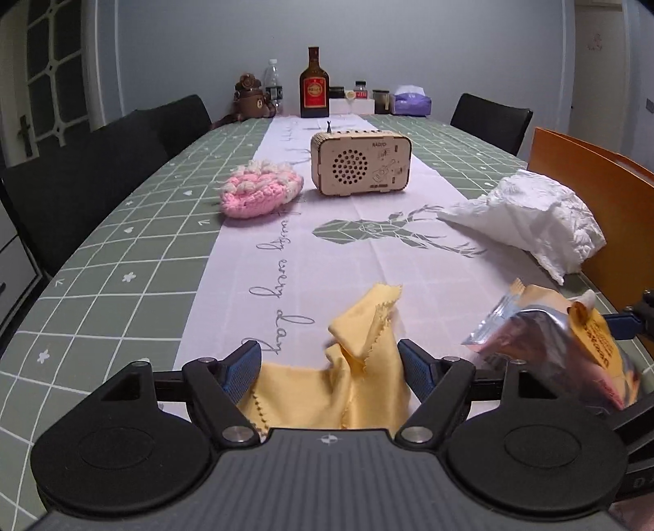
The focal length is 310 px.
Is it the spot at pixel (487, 219) or the spot at pixel (158, 364) that's closer to the camera?
Answer: the spot at pixel (158, 364)
Report the depth value at the spot at pixel (514, 211).
Answer: 208 mm
distance from the spot at pixel (514, 211) to the spot at pixel (487, 219)?
Answer: 39 mm
The spot at pixel (299, 403) and the spot at pixel (388, 271): distance?
Answer: 130 mm
Work out how far the spot at pixel (388, 271) is from the camera's viewpoint.
Answer: 234 mm
What's the camera depth reading for the spot at pixel (361, 19)?
Answer: 842 mm
